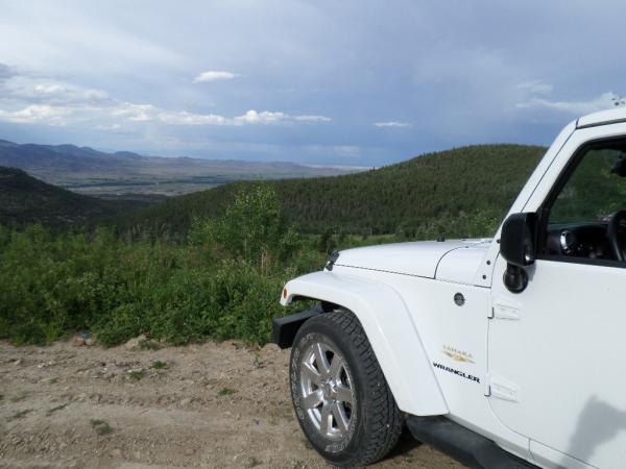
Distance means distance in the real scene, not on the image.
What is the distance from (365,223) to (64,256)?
27.1 meters

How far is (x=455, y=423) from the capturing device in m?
2.69

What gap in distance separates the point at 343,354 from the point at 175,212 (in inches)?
1892

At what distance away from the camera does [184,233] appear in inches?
454

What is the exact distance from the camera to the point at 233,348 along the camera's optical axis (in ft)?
17.6

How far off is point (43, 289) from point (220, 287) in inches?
78.9

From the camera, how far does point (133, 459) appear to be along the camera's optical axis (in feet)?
10.8

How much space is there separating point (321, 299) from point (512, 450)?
4.48 ft

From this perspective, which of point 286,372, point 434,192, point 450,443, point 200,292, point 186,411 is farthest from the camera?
point 434,192

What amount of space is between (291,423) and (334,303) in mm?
1026

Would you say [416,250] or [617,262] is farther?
[416,250]

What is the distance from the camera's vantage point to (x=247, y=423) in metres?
3.79

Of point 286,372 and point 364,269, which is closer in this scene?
point 364,269

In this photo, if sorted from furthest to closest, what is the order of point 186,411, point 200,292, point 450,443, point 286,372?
point 200,292 → point 286,372 → point 186,411 → point 450,443

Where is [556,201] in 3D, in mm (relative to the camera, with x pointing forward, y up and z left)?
(2346, 145, -1073)

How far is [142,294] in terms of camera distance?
6188mm

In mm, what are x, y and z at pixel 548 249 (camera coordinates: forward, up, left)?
(2328, -66, -1029)

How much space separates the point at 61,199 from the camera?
52.7m

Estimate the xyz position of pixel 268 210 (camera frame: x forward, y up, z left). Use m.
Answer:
(11.40, 0.52, 0.95)

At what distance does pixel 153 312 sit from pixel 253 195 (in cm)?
598

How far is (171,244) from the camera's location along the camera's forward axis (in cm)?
998

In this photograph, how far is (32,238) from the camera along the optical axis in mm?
8484
